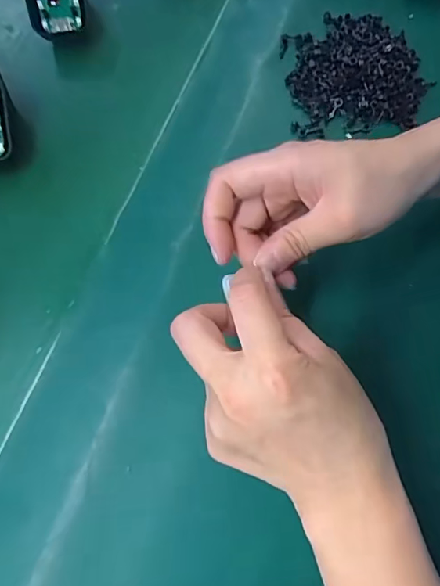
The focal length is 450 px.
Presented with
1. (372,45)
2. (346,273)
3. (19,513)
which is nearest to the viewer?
(19,513)

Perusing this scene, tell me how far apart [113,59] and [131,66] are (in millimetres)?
14

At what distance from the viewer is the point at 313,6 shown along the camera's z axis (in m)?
0.388

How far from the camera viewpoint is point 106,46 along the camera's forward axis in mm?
388

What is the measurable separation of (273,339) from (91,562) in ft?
0.583

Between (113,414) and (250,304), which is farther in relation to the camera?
(113,414)

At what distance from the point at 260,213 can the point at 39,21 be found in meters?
0.254

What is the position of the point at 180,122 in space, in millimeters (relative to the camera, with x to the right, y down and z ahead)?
(-28, -132, 358)

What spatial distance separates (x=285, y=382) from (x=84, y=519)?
0.543 ft

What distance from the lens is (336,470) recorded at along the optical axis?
0.631 ft

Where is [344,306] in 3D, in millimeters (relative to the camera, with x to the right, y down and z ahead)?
(89, 9, 309)

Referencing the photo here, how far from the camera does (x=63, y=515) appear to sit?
270 mm

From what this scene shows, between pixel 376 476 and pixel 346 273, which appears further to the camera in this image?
pixel 346 273

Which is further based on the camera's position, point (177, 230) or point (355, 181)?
point (177, 230)

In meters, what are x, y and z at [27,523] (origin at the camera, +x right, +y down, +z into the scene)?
(-0.108, 0.131, 0.270)

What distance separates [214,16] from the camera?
404 mm

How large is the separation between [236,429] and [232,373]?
2.4 cm

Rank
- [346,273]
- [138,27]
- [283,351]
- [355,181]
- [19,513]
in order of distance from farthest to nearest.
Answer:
[138,27] → [346,273] → [19,513] → [355,181] → [283,351]

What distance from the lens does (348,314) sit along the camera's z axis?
30.8cm

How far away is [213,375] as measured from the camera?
0.650ft

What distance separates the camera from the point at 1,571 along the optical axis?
10.35 inches

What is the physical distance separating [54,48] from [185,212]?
172 millimetres

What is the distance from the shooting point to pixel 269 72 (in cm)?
36.6
